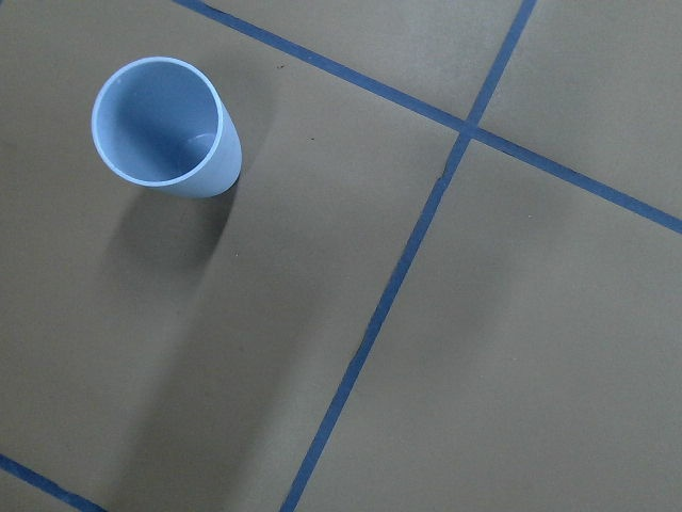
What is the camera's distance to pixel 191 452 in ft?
1.256

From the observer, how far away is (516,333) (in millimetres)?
383

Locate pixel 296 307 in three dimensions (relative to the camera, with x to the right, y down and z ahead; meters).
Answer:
(-0.036, 0.042, 0.388)

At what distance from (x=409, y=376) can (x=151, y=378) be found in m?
0.202

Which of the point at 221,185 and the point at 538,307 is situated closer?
the point at 221,185

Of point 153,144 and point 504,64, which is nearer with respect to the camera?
point 153,144

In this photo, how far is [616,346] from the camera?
0.381 m

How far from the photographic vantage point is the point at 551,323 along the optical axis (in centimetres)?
38.3

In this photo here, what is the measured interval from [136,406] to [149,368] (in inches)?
1.23

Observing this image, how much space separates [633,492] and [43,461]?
0.457 metres

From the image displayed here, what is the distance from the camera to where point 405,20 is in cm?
40.0

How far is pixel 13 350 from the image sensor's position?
39.0 centimetres

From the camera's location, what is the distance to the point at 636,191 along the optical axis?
388 millimetres

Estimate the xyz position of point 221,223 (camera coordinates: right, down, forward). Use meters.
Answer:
(-0.097, -0.025, 0.393)

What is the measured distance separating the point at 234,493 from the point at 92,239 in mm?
229

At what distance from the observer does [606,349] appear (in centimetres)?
38.1

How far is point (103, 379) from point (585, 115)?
1.427 ft

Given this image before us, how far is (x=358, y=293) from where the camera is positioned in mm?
388

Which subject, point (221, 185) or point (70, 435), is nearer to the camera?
point (221, 185)

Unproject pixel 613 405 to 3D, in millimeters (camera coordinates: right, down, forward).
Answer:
(209, 117, 379)

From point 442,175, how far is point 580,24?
167mm
